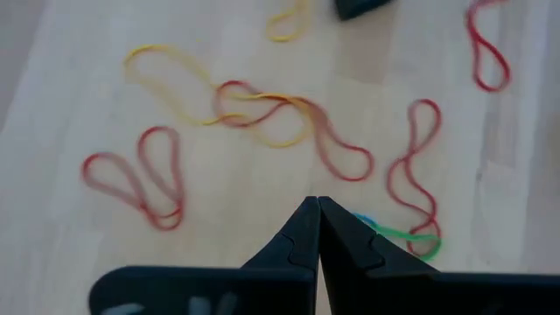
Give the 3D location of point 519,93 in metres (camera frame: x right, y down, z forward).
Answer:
(0.208, -0.060, 0.247)

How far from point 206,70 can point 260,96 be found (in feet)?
0.161

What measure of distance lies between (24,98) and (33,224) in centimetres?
9.6

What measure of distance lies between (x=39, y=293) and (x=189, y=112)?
16.8cm

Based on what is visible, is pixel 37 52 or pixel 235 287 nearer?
pixel 235 287

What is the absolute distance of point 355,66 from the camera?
0.238 meters

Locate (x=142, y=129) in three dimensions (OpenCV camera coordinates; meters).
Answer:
(-0.109, -0.025, 0.220)

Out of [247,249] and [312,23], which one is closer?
[247,249]

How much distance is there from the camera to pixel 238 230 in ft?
0.709

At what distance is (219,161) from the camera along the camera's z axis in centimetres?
22.1

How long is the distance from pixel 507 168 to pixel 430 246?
0.315 feet

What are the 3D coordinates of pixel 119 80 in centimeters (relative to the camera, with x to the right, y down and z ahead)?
(-12.9, -6.3, 22.2)

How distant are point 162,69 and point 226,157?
0.088 metres

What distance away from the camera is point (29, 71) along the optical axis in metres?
0.218

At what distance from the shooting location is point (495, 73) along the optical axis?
247 millimetres

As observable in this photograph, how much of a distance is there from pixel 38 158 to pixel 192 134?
0.116 metres

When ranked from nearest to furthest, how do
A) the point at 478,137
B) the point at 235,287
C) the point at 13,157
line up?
1. the point at 235,287
2. the point at 13,157
3. the point at 478,137

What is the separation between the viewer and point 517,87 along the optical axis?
0.810 ft

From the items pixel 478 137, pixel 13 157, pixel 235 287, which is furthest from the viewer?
pixel 478 137

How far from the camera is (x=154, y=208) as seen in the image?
213 millimetres

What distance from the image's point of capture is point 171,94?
0.224 m

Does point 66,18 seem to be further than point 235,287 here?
Yes

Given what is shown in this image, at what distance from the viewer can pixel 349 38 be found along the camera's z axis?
0.240 m
